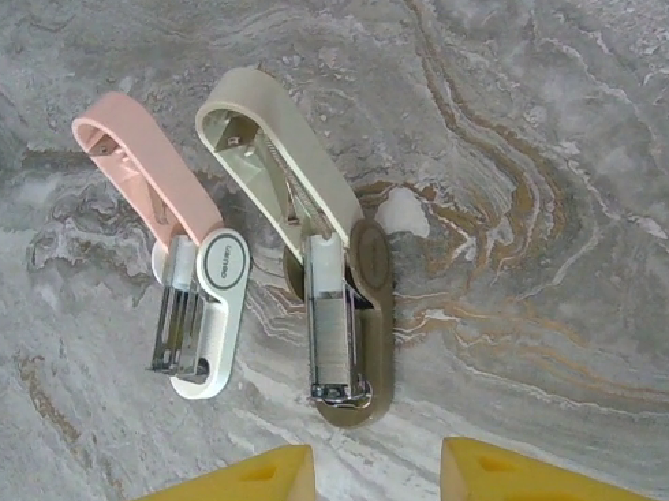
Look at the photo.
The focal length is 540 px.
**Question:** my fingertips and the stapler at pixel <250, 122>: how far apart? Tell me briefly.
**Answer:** Estimated at 0.095 m.

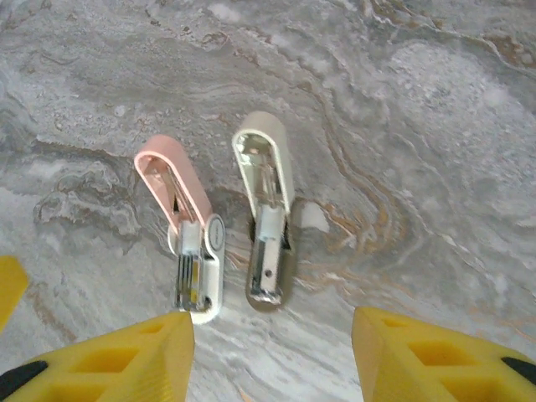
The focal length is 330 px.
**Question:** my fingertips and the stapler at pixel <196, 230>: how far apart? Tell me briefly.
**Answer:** Estimated at 0.112 m.

